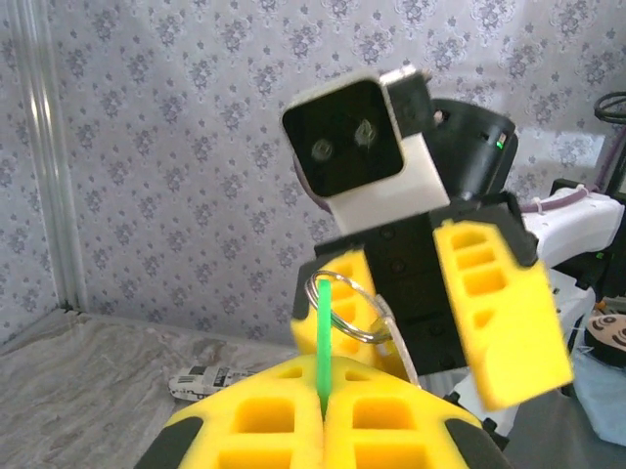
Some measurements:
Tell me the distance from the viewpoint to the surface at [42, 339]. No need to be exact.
28 in.
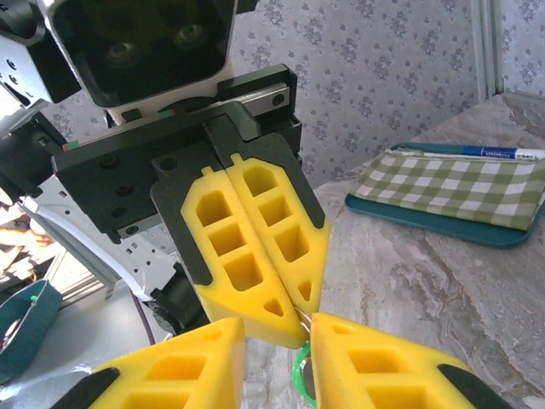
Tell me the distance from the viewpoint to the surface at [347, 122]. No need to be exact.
30 in.
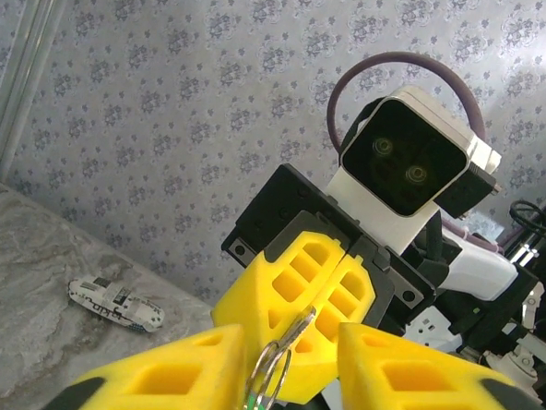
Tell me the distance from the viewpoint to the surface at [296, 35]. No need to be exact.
26 in.
